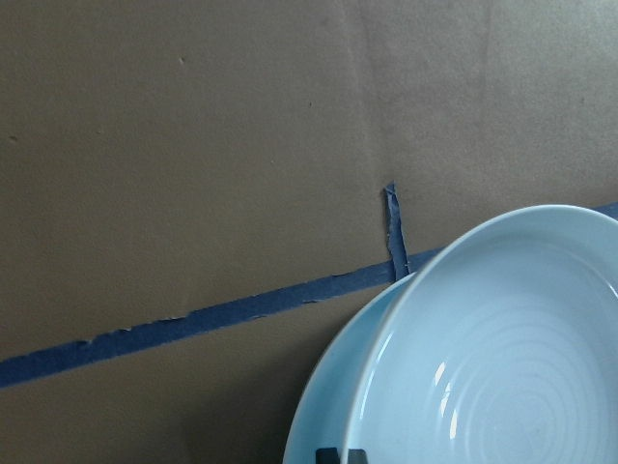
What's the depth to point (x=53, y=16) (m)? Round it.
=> Estimated at 0.17 m.
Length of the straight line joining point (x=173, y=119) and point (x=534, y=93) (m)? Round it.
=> Looks like 0.19 m.
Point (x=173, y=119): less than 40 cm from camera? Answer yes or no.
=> yes
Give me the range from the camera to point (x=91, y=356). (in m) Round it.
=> Point (x=91, y=356) sits about 0.17 m away.
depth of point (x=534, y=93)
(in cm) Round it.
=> Approximately 24 cm.
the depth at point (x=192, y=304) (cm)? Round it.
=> Approximately 18 cm.
